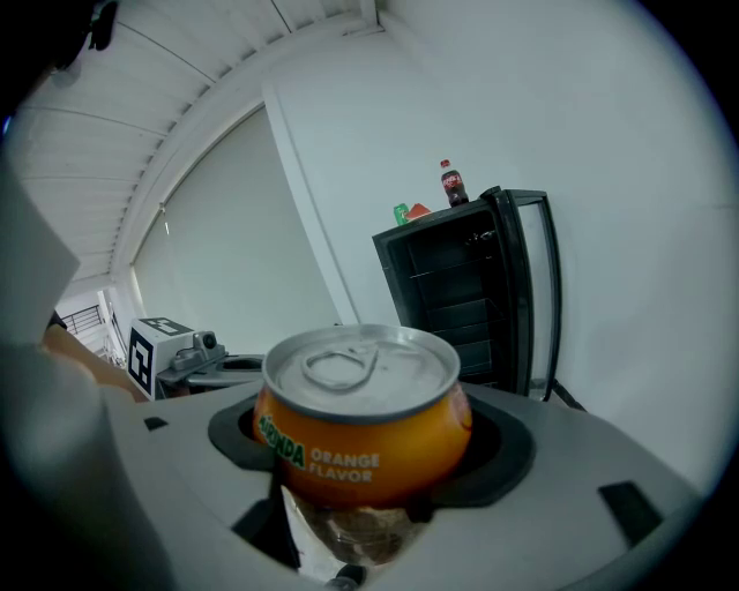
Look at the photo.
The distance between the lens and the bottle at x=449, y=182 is 46.6 centimeters.
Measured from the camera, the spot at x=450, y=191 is 47.7 centimeters away.
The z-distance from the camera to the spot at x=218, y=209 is 101.5 centimeters.
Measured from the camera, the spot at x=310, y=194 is 88.1 centimeters away.
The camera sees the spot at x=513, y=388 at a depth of 48.8 centimeters.
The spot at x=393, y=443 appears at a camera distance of 6.2 centimeters.
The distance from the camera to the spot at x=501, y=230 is 39.4 centimeters.
